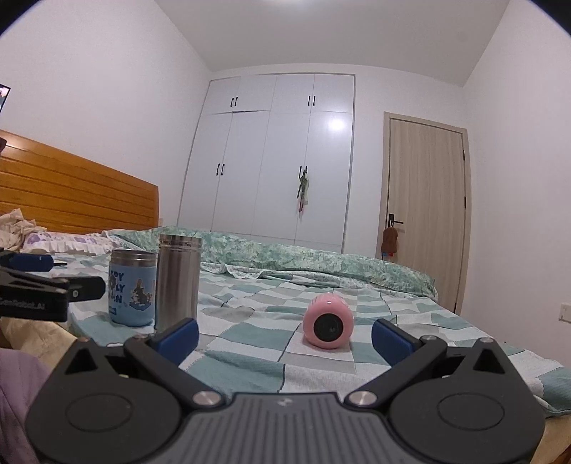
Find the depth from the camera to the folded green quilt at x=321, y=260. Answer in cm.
120.9cm
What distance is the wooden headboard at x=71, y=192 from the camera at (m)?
1.256m
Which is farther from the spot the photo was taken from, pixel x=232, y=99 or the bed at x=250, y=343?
pixel x=232, y=99
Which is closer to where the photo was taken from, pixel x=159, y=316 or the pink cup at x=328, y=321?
pixel x=159, y=316
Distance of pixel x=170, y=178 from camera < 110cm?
no
